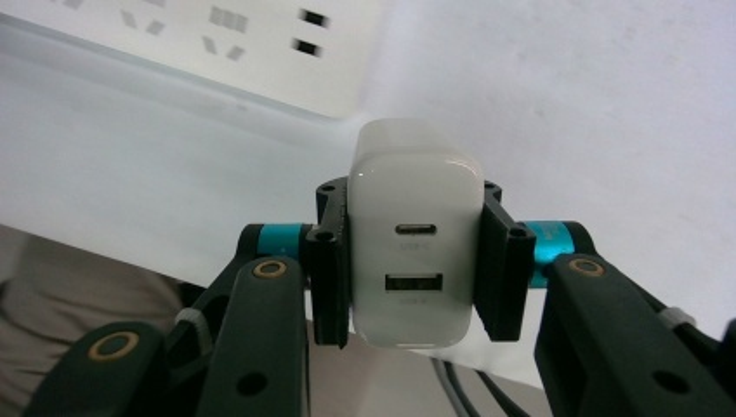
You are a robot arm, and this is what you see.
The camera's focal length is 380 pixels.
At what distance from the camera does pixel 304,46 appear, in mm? 184 mm.
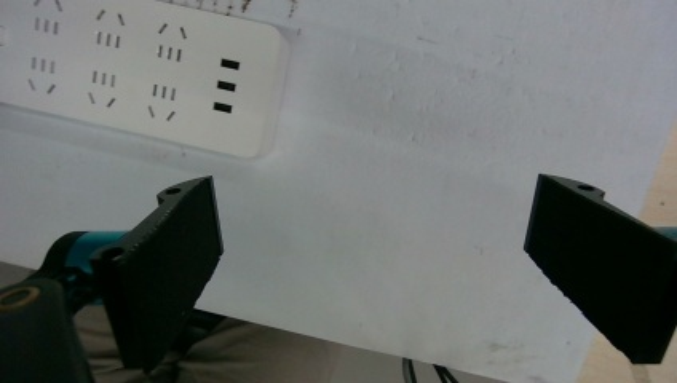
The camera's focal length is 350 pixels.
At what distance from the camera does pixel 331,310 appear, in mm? 272 mm.
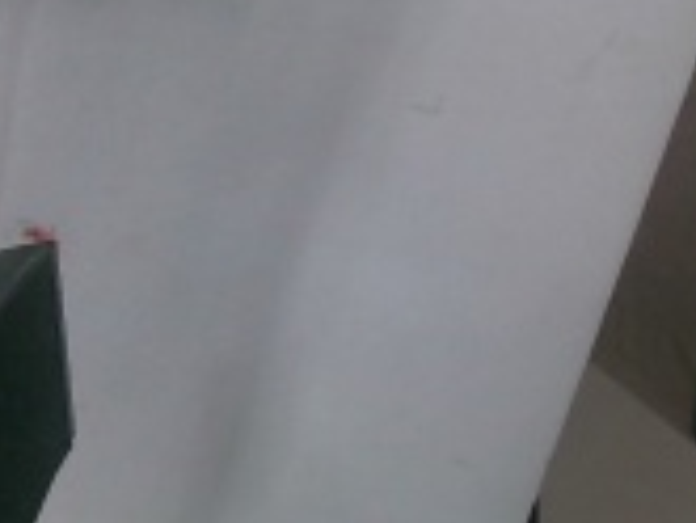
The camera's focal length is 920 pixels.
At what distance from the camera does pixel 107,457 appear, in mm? 243 mm.
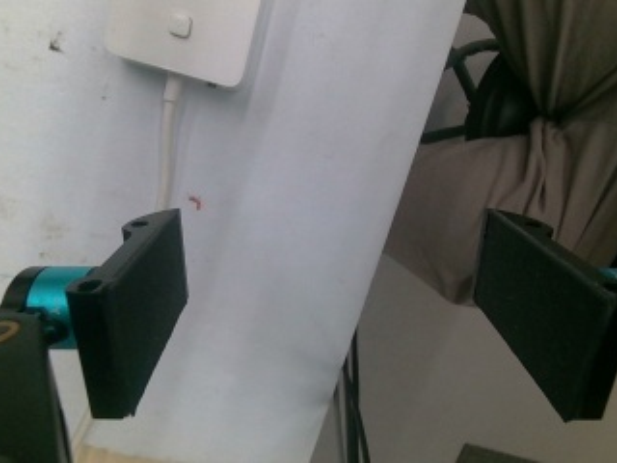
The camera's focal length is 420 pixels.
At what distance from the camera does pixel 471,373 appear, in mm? 1191 mm.
